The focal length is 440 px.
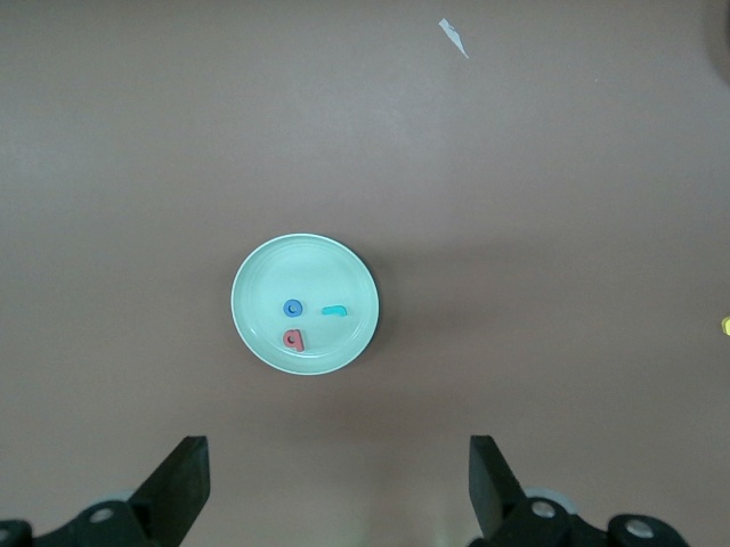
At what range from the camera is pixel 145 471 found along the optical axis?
0.692m

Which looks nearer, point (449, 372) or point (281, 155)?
point (281, 155)

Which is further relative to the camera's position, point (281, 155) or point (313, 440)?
point (313, 440)

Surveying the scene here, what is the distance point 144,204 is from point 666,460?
2.748ft

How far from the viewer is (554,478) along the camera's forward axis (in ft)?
2.189

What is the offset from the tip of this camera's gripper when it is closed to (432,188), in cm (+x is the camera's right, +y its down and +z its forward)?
(9.4, -17.9, 41.1)

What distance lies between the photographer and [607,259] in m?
0.588

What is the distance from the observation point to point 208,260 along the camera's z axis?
608 millimetres

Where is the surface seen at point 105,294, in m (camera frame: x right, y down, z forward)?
(-0.375, 0.023, 0.625)

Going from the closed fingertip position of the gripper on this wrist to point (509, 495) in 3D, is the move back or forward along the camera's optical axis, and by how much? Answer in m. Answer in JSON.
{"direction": "back", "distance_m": 0.050}

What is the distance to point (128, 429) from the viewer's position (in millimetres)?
675

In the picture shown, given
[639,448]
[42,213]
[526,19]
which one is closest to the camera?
[526,19]

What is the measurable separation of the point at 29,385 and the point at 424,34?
0.753m

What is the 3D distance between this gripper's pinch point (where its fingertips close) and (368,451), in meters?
0.543

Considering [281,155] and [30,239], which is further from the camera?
[30,239]

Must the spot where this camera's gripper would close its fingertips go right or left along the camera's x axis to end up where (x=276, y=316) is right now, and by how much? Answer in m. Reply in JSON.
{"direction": "left", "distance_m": 0.118}

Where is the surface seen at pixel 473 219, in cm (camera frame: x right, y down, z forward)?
(13.9, -7.8, 58.3)

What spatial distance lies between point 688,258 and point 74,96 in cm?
83.0

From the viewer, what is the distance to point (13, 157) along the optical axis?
58.4 centimetres

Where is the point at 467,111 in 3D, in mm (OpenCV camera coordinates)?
(123, -209, 551)

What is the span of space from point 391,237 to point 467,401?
26.5 centimetres

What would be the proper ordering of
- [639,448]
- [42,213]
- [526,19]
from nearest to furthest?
[526,19] → [42,213] → [639,448]

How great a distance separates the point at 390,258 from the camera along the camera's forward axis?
0.599 m

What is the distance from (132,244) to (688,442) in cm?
84.9

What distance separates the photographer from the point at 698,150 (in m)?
0.551

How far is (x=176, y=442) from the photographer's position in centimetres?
67.7

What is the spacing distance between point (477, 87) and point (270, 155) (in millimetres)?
274
